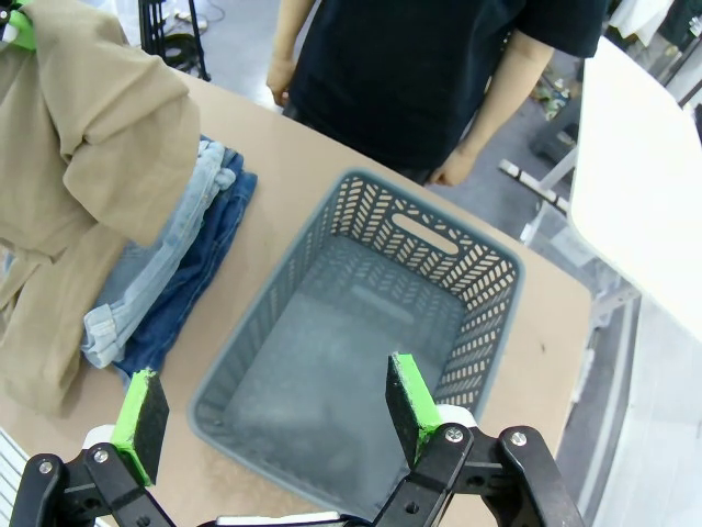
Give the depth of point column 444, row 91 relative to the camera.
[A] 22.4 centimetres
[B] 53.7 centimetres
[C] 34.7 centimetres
[B] 53.7 centimetres
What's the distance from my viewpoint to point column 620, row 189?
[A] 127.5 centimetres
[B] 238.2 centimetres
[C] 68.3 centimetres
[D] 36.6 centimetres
[C] 68.3 centimetres
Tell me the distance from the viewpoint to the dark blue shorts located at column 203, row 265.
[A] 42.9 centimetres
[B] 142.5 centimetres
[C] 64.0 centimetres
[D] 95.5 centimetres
[A] 42.9 centimetres
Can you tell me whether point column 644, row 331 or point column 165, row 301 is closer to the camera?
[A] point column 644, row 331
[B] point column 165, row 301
[B] point column 165, row 301
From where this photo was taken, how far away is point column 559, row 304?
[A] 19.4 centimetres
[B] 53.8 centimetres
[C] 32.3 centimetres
[B] 53.8 centimetres
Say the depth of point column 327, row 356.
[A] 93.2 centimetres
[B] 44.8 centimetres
[B] 44.8 centimetres
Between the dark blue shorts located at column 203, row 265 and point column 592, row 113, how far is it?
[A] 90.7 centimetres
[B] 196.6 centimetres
[A] 90.7 centimetres
